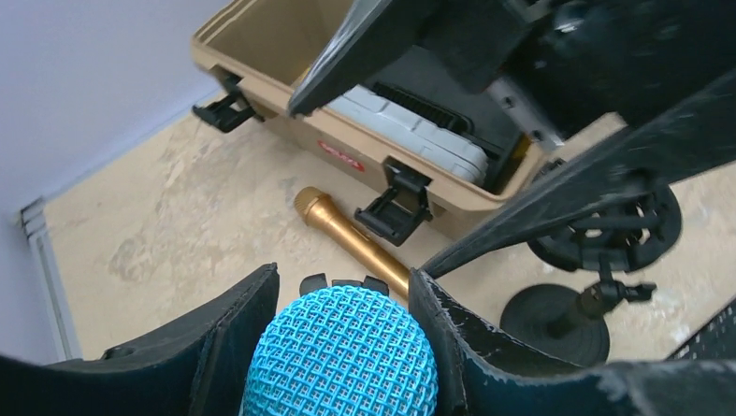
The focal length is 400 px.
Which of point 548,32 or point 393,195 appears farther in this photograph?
point 393,195

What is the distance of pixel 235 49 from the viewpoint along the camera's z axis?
1.786 feet

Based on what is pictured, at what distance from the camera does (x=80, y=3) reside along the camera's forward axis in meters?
0.518

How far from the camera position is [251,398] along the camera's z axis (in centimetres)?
8.2

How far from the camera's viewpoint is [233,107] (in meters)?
0.496

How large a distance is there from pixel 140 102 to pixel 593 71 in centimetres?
70.7

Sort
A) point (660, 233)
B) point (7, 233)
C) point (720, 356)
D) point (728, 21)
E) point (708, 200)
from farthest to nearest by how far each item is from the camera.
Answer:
point (7, 233), point (708, 200), point (720, 356), point (660, 233), point (728, 21)

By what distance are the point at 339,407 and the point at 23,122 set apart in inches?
28.79

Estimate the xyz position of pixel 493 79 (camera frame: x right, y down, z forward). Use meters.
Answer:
(0.056, -0.057, 0.178)

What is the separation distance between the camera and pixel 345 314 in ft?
0.280

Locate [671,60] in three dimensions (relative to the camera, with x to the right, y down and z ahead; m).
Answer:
(0.088, -0.043, 0.116)

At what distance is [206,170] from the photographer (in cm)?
62.9

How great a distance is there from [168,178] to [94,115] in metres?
0.155

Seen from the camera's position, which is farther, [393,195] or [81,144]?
[81,144]

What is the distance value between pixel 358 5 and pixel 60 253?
0.671 metres

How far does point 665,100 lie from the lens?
11.9 centimetres

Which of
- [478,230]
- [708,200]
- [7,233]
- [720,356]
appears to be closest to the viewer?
[478,230]

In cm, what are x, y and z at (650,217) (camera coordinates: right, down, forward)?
(19.7, 0.7, 27.8)

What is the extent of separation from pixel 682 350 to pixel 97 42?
0.815 metres

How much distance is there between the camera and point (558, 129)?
17.5 cm

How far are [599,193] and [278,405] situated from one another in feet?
0.385

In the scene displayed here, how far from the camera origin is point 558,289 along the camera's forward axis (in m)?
0.451
